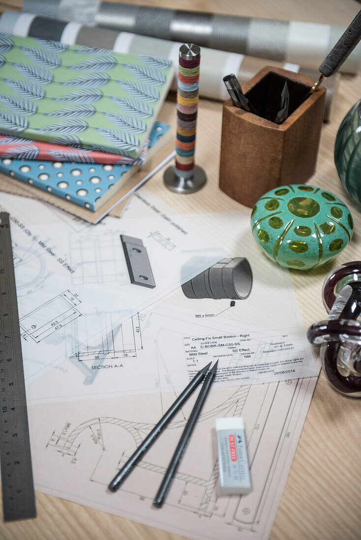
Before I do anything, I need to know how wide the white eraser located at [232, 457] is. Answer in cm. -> 2.0 cm.
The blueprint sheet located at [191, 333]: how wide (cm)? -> 22.2 cm.
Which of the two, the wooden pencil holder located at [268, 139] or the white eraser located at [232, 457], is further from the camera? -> The wooden pencil holder.
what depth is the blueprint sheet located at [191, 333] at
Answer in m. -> 0.609 m.
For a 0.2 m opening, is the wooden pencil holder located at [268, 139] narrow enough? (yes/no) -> Yes.
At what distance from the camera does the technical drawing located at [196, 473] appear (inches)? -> 21.3 in.
